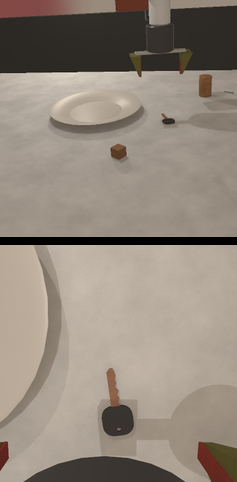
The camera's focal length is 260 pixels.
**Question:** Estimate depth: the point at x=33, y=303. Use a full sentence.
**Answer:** Relative to the camera, the point at x=33, y=303 sits at a depth of 19.6 cm.

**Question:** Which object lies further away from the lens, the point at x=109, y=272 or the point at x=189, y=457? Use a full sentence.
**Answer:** From the camera's viewpoint, the farther of the point at x=109, y=272 and the point at x=189, y=457 is the point at x=189, y=457.

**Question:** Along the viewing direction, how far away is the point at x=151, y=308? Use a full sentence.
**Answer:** The camera's distance to the point at x=151, y=308 comes out to 21.7 cm.

